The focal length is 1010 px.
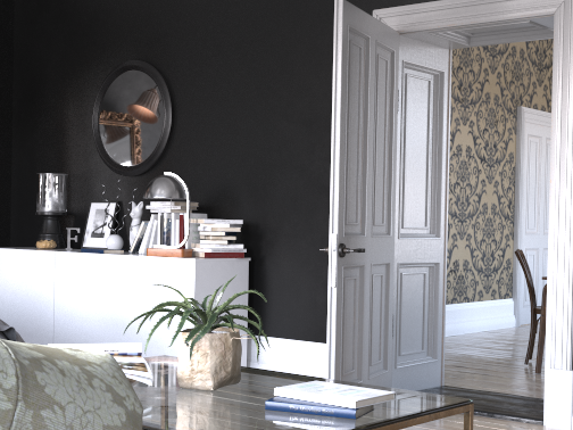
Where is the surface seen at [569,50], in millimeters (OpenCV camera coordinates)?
(1591, -925, 5776)

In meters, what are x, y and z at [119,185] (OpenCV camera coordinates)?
(-1.35, -0.23, 8.13)

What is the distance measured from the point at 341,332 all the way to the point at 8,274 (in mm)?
3462

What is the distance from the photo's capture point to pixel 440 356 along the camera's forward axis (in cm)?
704

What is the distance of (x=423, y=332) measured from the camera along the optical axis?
6.93 meters

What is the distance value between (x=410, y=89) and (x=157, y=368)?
3.51m

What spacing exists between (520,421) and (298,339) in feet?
5.47

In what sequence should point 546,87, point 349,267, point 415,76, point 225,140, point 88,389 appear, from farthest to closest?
point 546,87
point 225,140
point 415,76
point 349,267
point 88,389

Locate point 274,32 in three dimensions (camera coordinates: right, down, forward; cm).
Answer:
(-9, -129, 715)

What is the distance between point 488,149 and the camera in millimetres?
11183

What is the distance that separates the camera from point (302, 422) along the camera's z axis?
2861 mm

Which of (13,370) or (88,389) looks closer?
(13,370)

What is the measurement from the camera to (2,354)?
48.7 inches

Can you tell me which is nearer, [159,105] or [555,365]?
[555,365]

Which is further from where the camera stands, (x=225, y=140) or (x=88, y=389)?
(x=225, y=140)

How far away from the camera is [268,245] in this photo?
7.14 metres

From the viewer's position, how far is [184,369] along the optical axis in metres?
3.37

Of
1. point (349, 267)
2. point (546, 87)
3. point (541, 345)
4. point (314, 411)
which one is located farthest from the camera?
point (546, 87)

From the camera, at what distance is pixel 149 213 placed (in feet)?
25.9

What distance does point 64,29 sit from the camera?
860 cm

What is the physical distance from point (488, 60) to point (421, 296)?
16.3ft

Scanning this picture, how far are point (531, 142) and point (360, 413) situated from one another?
953 centimetres

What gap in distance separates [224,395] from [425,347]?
12.7 ft
